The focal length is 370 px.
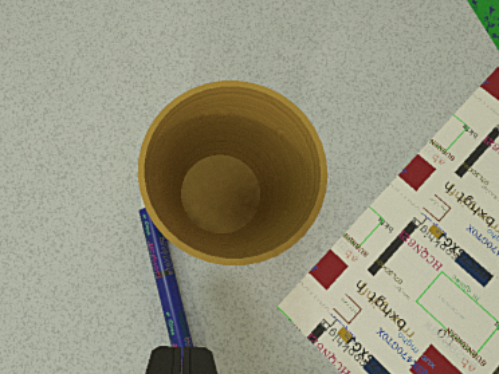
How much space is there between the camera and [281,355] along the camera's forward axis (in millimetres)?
251

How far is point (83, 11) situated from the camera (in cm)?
26.6

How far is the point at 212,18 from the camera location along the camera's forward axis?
0.915 ft

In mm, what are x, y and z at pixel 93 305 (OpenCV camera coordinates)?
(-104, 78, 238)

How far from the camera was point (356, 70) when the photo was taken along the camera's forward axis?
0.287 meters

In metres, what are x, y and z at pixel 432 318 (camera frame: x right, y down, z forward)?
(0.111, 0.081, 0.267)

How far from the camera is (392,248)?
27.0 centimetres

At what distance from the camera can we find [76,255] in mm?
240

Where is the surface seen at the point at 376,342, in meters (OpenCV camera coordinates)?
(0.076, 0.096, 0.260)

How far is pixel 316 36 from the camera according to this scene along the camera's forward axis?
28.7 centimetres

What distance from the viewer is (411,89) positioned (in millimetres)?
290

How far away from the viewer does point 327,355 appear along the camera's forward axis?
0.835 ft
